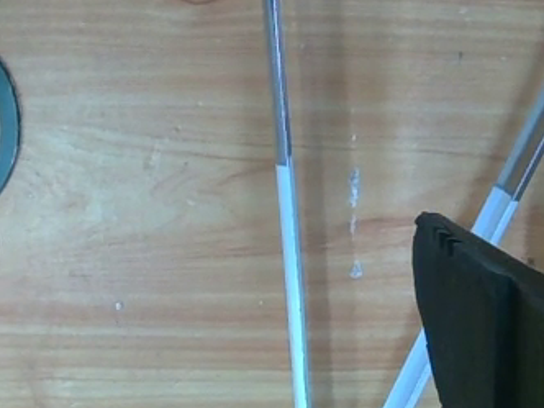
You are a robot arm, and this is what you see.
Q1. quick q: point (533, 84) under 0.1 meters from the cam?
A: No
B: Yes
A1. A

Q2. For this image, is point (359, 45) less than 0.2 meters away from the camera?
A: Yes
B: No
A2. B

Q3. Camera distance of point (530, 185)?
A: 0.439 meters
B: 0.265 meters
C: 0.160 meters
D: 0.727 meters
A3. B

Q4. Report the depth value at point (505, 81).
A: 0.404 meters
B: 1.001 meters
C: 0.636 meters
D: 0.257 meters
A4. D

